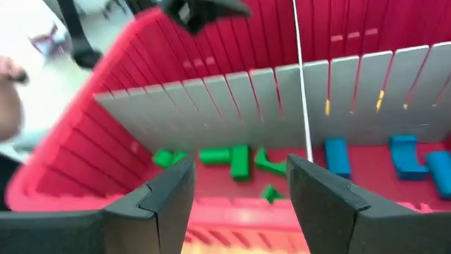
The long green block near (240, 168), length end to end? Tell me briefly. Answer: 6.0 cm end to end.
Is the long green block near (240, 168)'s width under 1 cm? (Y/N) Answer: N
Where along the depth axis is the long green block near (240, 168), counting from the camera? Tell me briefly. Answer: I'd estimate 37.6 cm.
